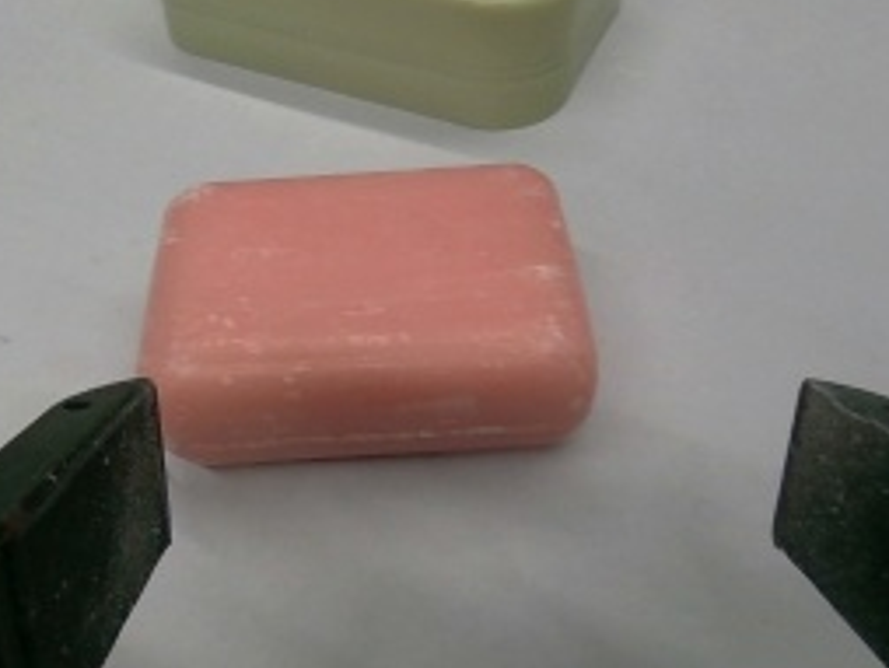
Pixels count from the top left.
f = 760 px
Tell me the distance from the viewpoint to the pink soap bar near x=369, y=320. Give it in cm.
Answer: 12.6
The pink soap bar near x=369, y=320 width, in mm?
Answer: 52
